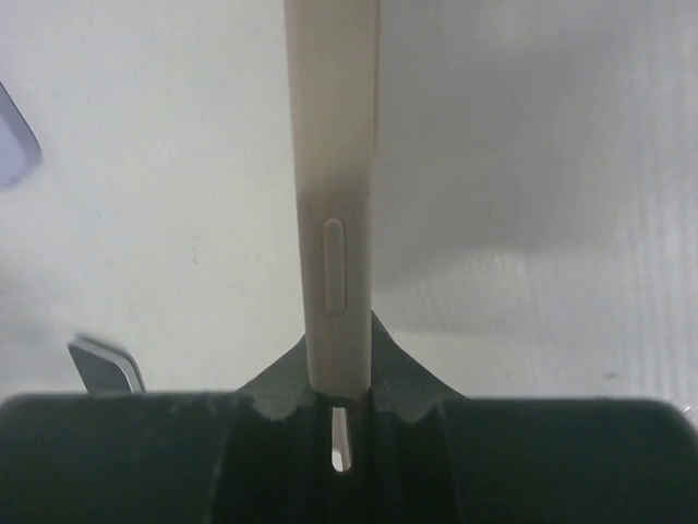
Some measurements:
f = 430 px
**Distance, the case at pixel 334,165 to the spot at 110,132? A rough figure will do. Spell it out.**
Nine inches

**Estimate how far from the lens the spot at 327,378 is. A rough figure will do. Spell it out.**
Three inches

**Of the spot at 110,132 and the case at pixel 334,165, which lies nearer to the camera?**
The case at pixel 334,165

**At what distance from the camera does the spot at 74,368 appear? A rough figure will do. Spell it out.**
Fifteen inches

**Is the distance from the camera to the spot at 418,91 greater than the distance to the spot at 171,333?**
No

